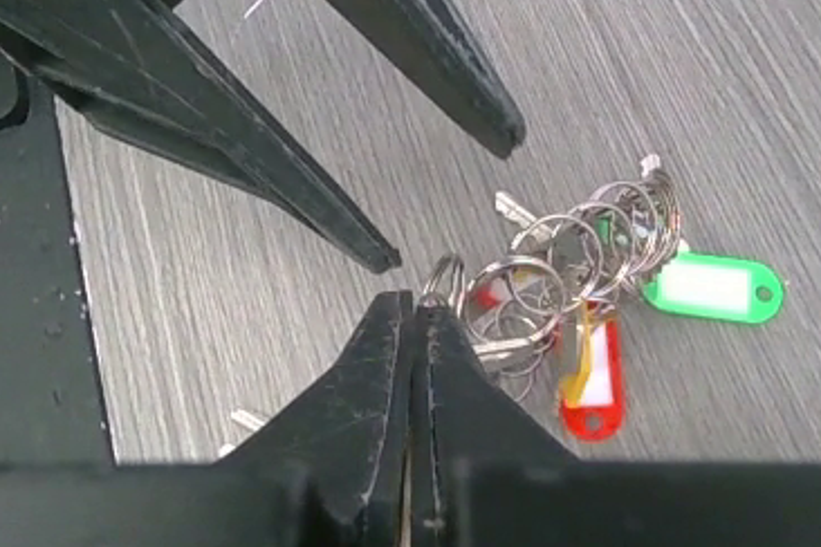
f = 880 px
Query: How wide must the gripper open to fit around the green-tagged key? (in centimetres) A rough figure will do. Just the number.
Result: 2
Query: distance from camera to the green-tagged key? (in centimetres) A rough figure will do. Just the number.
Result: 30
